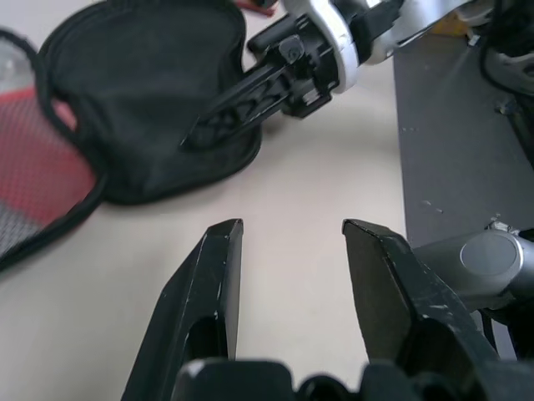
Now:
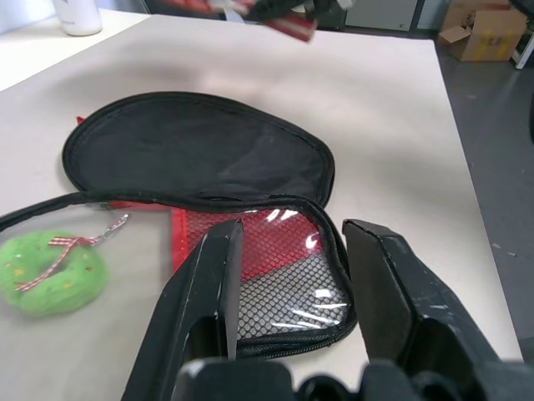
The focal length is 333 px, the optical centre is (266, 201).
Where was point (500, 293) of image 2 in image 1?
[400, 173]
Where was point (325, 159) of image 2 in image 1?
hidden
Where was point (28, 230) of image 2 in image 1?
out of view
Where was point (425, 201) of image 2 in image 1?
[351, 102]
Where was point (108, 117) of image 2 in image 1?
out of view
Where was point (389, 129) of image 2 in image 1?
hidden
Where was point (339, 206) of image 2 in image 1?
hidden
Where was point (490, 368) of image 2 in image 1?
on the gripper
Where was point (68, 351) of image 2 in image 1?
out of view
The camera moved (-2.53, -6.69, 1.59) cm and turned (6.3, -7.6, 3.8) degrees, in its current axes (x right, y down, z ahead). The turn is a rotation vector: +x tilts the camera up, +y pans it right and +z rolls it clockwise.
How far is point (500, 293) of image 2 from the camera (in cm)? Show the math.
Match in image 1: (400, 173)
Lens distortion: small
Without the rotation = (400, 173) rotated by (-6.3, 7.6, -3.8) degrees = (453, 198)
Disparity in y = 198 - 293 = -95 px
Pixels from centre = 198 - 201 = -3 px
Depth = (focal length × move down - pixels from centre × move ahead) / disparity = (333 × (-6.69) - (-3) × 1.59) / (-95) = (-2227.77 - (-4.77)) / (-95) = -2223 / (-95) = 23.4 cm
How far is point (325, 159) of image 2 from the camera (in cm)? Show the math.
Match in image 1: hidden, so can't triangulate
Depth ≈ 32.5 cm
